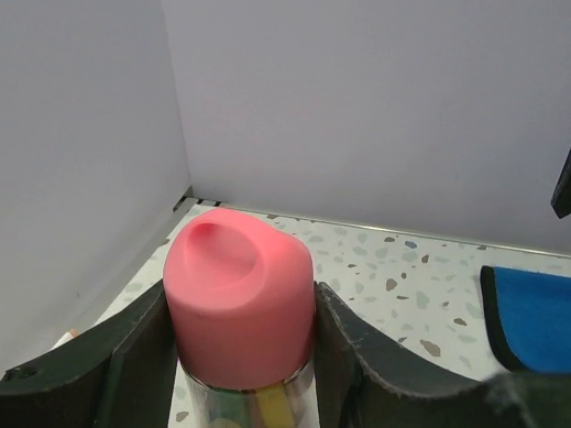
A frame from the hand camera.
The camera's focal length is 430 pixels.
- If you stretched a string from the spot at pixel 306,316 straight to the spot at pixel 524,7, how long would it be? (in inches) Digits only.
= 18.6
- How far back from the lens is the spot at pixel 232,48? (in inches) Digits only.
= 21.9
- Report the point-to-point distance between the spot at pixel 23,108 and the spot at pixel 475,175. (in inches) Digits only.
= 20.1
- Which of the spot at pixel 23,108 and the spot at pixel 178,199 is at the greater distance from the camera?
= spot at pixel 178,199
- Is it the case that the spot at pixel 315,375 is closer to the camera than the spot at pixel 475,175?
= yep
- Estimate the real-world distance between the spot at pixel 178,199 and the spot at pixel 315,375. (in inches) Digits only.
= 22.0
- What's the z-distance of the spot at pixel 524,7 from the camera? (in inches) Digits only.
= 17.6
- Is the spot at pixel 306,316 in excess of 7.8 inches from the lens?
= nope
